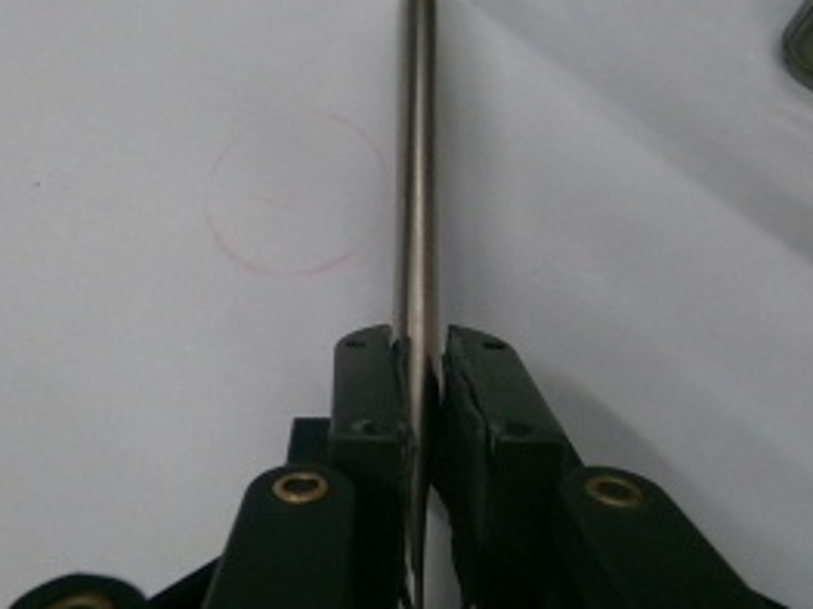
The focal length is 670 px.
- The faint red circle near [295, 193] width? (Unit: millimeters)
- about 38mm
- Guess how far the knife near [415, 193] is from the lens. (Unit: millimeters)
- about 99mm
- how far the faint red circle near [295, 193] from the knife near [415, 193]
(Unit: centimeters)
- about 4.8cm
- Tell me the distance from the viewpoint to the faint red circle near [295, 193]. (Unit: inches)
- about 5.6in
